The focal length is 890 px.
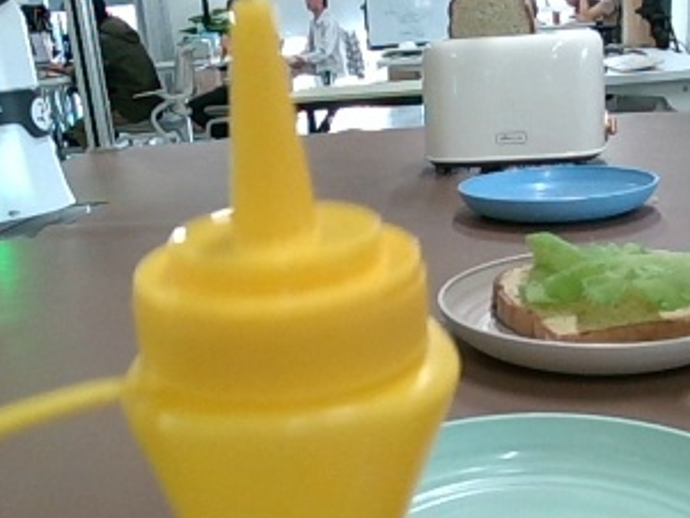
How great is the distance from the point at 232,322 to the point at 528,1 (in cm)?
113.0

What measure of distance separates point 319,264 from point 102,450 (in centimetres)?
37.7

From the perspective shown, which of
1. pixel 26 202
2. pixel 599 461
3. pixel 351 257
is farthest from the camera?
pixel 26 202

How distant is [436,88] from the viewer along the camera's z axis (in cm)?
110.4

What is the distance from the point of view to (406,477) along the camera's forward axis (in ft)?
0.320

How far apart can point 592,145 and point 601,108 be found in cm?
4.8

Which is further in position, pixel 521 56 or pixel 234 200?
pixel 521 56

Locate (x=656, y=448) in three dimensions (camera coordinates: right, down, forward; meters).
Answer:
(0.128, 0.077, 0.352)

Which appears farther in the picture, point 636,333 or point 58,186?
point 58,186

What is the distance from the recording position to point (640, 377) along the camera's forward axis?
470 mm

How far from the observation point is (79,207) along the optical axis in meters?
1.087

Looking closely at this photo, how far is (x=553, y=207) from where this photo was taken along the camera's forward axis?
804 millimetres

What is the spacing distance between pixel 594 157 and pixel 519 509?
2.705ft

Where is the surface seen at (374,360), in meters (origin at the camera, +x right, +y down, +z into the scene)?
(0.003, 0.011, 0.094)

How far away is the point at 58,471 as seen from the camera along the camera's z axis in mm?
422

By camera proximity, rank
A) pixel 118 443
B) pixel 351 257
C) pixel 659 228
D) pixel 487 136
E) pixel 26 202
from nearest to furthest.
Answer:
pixel 351 257 → pixel 118 443 → pixel 659 228 → pixel 26 202 → pixel 487 136

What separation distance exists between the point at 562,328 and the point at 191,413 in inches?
16.81

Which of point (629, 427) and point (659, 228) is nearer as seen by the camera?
point (629, 427)

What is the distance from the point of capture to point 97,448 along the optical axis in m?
0.441

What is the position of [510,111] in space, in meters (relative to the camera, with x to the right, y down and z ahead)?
(0.199, -0.176, 1.074)

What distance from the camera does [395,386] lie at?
0.095 m

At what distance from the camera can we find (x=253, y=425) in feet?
0.300

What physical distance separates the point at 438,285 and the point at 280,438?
580mm
